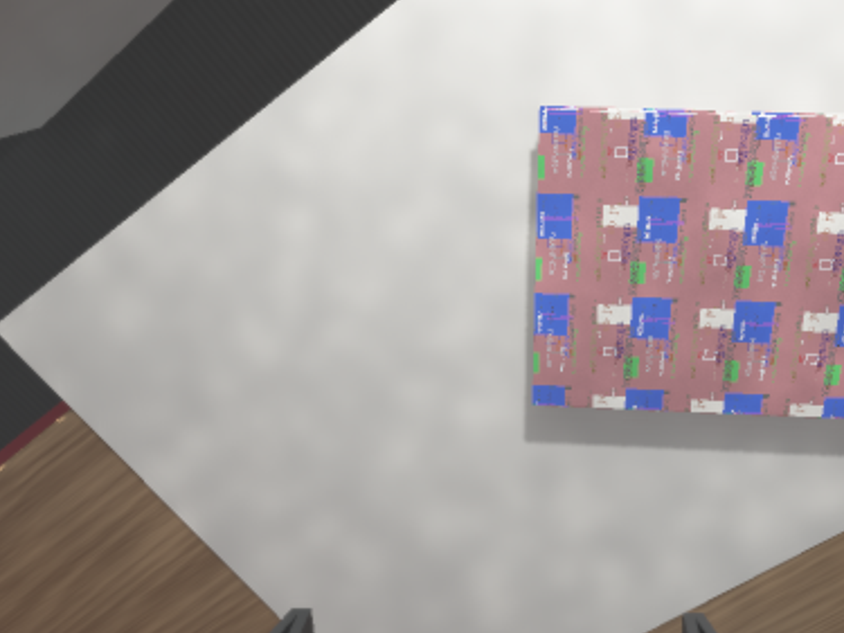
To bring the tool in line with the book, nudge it right.
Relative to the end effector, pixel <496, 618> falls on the left.
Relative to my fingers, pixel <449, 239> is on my left.
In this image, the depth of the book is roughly 16.7 inches.
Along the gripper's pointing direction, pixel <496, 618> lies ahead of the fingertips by 12.2 inches.
